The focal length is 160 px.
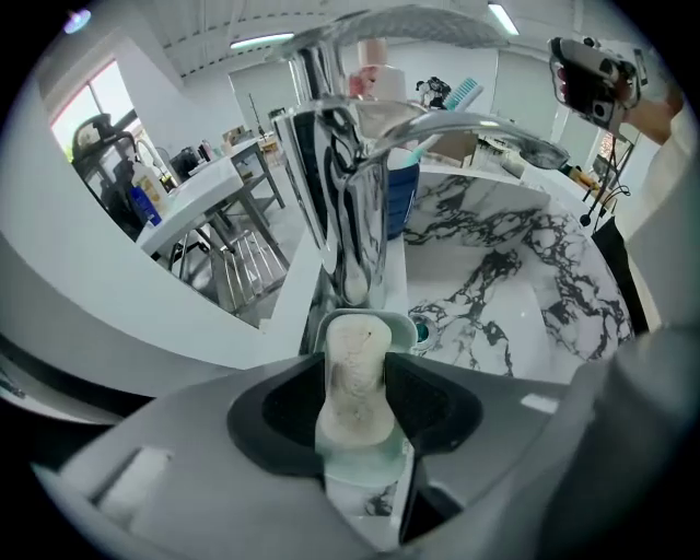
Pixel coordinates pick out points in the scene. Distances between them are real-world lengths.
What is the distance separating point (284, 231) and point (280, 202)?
459 millimetres

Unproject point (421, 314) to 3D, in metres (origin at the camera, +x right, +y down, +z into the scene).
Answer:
(0.117, 0.063, 0.263)

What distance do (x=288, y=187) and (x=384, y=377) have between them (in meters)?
2.227

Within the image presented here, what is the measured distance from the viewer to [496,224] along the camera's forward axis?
0.258 meters

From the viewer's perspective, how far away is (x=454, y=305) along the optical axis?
0.262 metres

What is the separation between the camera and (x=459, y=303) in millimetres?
262

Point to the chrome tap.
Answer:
(348, 198)

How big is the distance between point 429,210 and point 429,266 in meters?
0.106

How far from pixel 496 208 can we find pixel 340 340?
1.132 feet

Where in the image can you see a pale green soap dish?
[371, 474]

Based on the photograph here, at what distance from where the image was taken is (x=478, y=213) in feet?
0.825

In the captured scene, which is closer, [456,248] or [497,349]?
[497,349]

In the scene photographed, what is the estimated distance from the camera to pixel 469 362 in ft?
0.695

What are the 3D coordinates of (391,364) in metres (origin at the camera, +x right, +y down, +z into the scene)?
(0.022, 0.049, 0.086)

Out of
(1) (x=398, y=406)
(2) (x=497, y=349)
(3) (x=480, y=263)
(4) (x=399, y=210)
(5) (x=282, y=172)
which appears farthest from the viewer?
(5) (x=282, y=172)

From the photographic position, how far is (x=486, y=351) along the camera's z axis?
213 mm

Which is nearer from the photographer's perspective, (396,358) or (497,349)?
(396,358)

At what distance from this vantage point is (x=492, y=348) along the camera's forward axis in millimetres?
213

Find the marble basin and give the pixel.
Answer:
[514,275]

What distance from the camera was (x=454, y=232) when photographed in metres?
0.293
